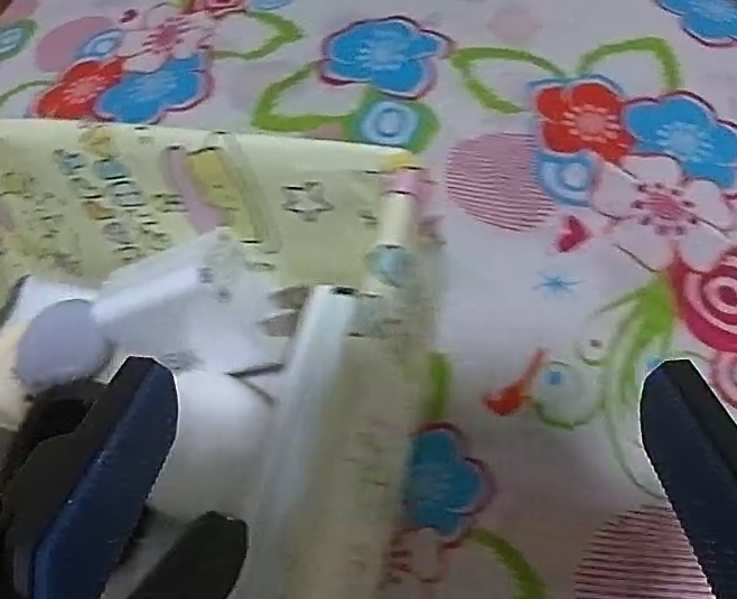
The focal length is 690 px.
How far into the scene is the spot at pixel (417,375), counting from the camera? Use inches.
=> The spot at pixel (417,375) is at a depth of 8.2 in.
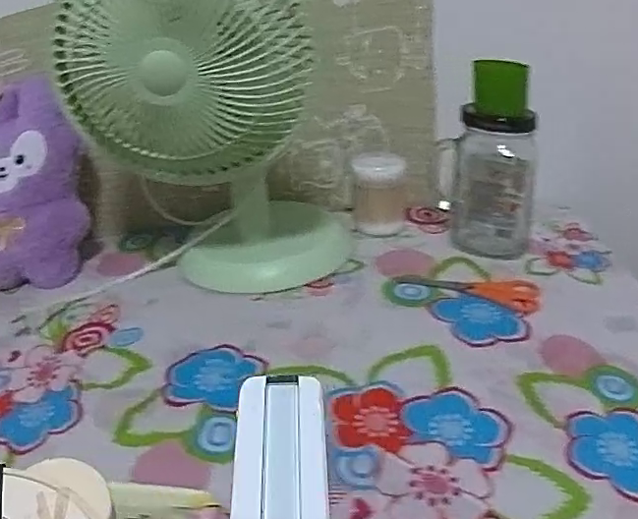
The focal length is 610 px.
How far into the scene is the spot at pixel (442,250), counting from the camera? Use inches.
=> The spot at pixel (442,250) is at a depth of 23.4 in.
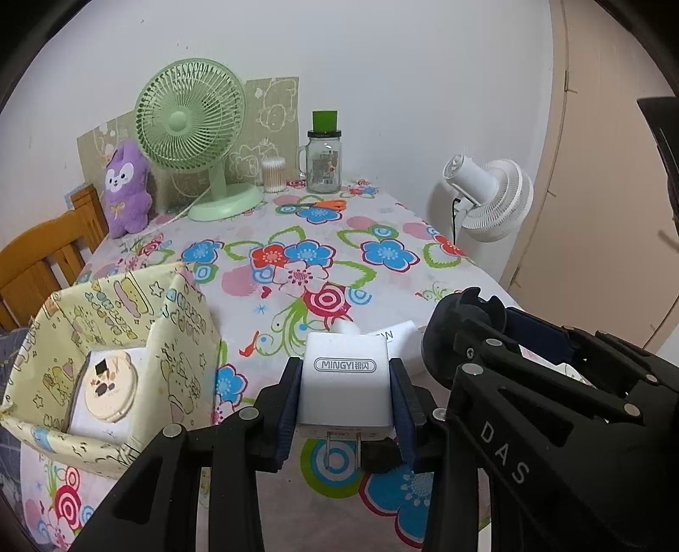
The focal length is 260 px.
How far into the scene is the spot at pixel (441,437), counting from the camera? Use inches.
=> The spot at pixel (441,437) is at a depth of 2.6 in.
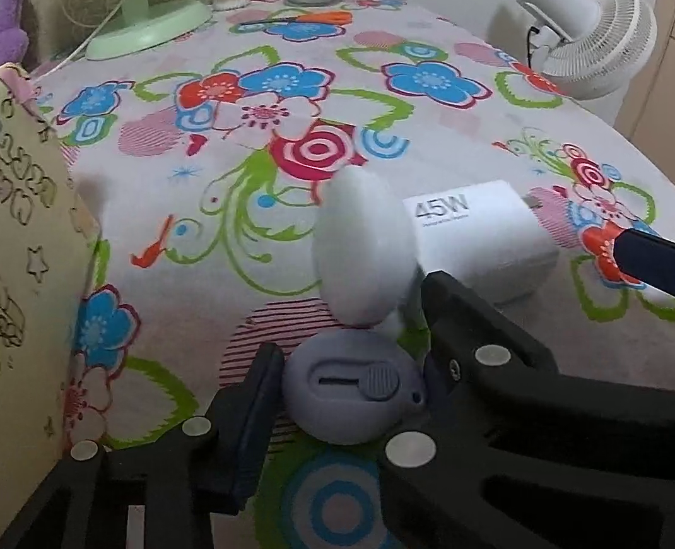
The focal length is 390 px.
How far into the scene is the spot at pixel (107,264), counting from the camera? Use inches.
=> The spot at pixel (107,264) is at a depth of 6.2 in.
